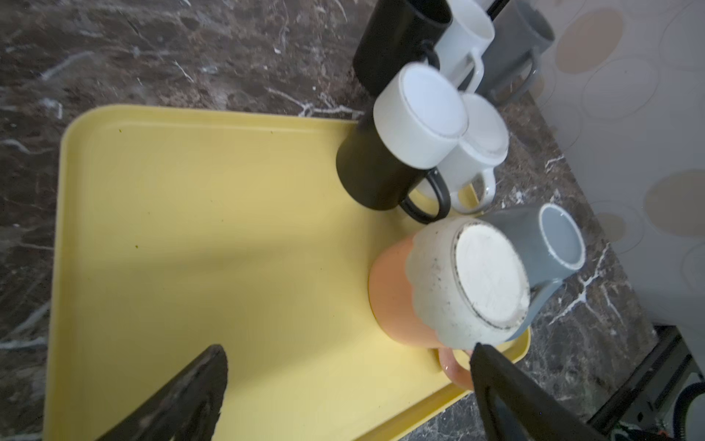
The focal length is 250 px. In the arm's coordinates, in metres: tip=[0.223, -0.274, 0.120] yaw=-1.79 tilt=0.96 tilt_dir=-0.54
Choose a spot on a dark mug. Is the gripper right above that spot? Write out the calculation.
Dark mug: at (405, 135)
Going straight down, the gripper lands at: (287, 354)
Error right in the image ≈ 0.055 m
Error up in the image ≈ 0.136 m
Image right, in the arm's axes = (cos(yaw), sin(yaw)) = (cos(-1.79), sin(-1.79)) = (-0.217, -0.976)
Image up, in the arm's axes = (-sin(yaw), cos(yaw)) = (0.976, -0.217)
Move = error right × image right + error up × image up = 0.055 × (-0.217, -0.976) + 0.136 × (0.976, -0.217) = (0.121, -0.083) m
Goal = tip + move = (0.223, -0.274) + (0.121, -0.083) = (0.344, -0.357) m
Length of the move = √(0.121² + (-0.083)²) = 0.147 m
Lined up (within 0.02 m)? 0.147 ≥ 0.02, so no
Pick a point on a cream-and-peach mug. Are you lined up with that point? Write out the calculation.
Cream-and-peach mug: at (449, 282)
Going straight down, the gripper lands at: (287, 354)
Error right in the image ≈ 0.075 m
Error up in the image ≈ 0.037 m
Image right, in the arm's axes = (cos(yaw), sin(yaw)) = (cos(-1.79), sin(-1.79)) = (-0.217, -0.976)
Image up, in the arm's axes = (-sin(yaw), cos(yaw)) = (0.976, -0.217)
Move = error right × image right + error up × image up = 0.075 × (-0.217, -0.976) + 0.037 × (0.976, -0.217) = (0.020, -0.081) m
Goal = tip + move = (0.223, -0.274) + (0.020, -0.081) = (0.243, -0.355) m
Length of the move = √(0.020² + (-0.081)²) = 0.083 m
Lined up (within 0.02 m)? 0.083 ≥ 0.02, so no
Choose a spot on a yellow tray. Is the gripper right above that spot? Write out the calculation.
Yellow tray: at (219, 242)
Going straight down, the gripper lands at: (287, 354)
Error right in the image ≈ -0.059 m
Error up in the image ≈ 0.073 m
Image right, in the arm's axes = (cos(yaw), sin(yaw)) = (cos(-1.79), sin(-1.79)) = (-0.217, -0.976)
Image up, in the arm's axes = (-sin(yaw), cos(yaw)) = (0.976, -0.217)
Move = error right × image right + error up × image up = -0.059 × (-0.217, -0.976) + 0.073 × (0.976, -0.217) = (0.084, 0.042) m
Goal = tip + move = (0.223, -0.274) + (0.084, 0.042) = (0.307, -0.232) m
Length of the move = √(0.084² + 0.042²) = 0.094 m
Lined up (within 0.02 m)? 0.094 ≥ 0.02, so no
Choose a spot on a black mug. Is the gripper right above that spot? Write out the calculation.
Black mug: at (407, 25)
Going straight down, the gripper lands at: (287, 354)
Error right in the image ≈ 0.078 m
Error up in the image ≈ 0.284 m
Image right, in the arm's axes = (cos(yaw), sin(yaw)) = (cos(-1.79), sin(-1.79)) = (-0.217, -0.976)
Image up, in the arm's axes = (-sin(yaw), cos(yaw)) = (0.976, -0.217)
Move = error right × image right + error up × image up = 0.078 × (-0.217, -0.976) + 0.284 × (0.976, -0.217) = (0.260, -0.138) m
Goal = tip + move = (0.223, -0.274) + (0.260, -0.138) = (0.483, -0.412) m
Length of the move = √(0.260² + (-0.138)²) = 0.294 m
Lined up (within 0.02 m)? 0.294 ≥ 0.02, so no
